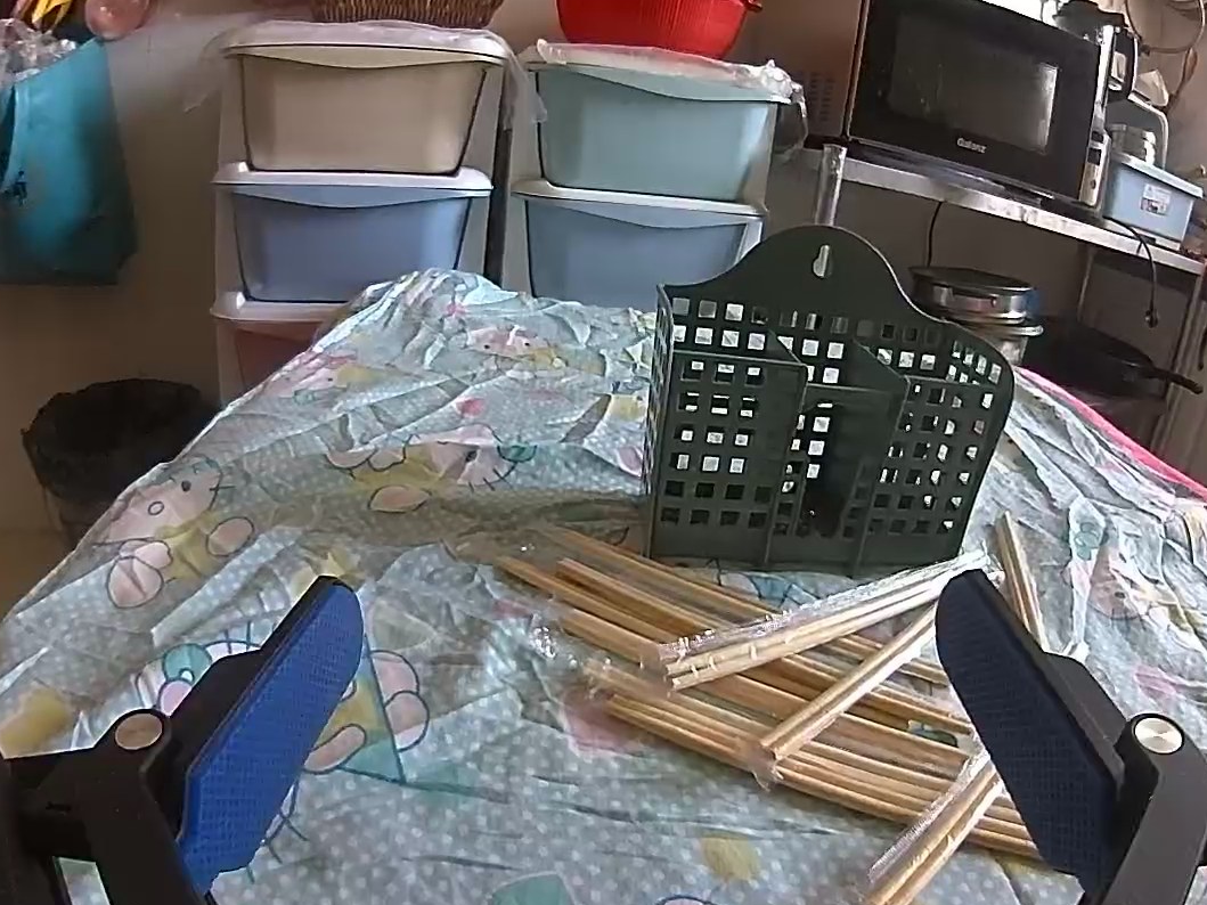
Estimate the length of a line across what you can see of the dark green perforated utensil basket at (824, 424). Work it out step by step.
True size ~ 17.5 cm
Edges: (818, 567), (844, 230)
Size in pixels = sqrt((844 - 818)**2 + (567 - 230)**2) = 338 px
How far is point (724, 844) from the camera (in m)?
0.18
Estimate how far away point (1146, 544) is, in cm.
37.1
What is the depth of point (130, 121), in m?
0.82
